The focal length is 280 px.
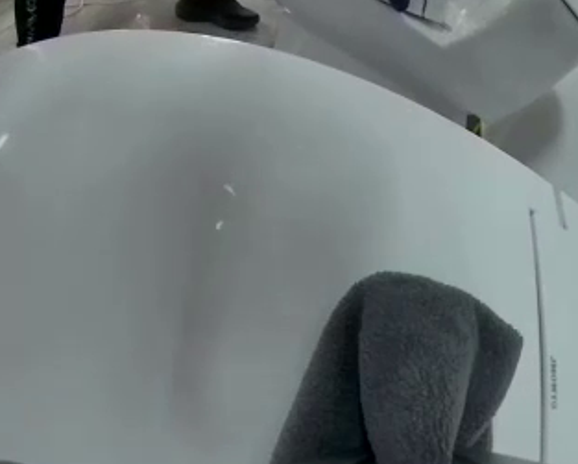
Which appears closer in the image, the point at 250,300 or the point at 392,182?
the point at 250,300

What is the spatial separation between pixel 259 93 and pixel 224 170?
55 mm

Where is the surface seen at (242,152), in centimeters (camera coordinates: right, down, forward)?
(-2.3, -3.7, 14.5)

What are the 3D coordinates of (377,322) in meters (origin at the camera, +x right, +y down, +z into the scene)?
(0.030, 0.032, 0.093)

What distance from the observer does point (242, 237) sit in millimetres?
125

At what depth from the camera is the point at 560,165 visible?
45.0 cm

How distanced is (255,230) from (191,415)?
0.08 metres

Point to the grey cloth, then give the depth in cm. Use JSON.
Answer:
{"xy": [414, 366], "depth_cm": 8.0}

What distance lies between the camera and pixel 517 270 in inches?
5.19

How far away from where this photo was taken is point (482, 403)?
75 mm

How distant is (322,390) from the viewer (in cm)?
9.6

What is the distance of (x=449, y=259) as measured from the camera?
0.426 ft

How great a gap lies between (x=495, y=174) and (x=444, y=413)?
174 mm

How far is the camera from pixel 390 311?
0.09 metres

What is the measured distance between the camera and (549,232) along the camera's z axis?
0.500 ft

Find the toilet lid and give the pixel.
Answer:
[130, 230]

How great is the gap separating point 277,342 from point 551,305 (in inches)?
6.80

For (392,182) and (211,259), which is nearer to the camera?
(211,259)

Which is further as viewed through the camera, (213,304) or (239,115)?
(239,115)
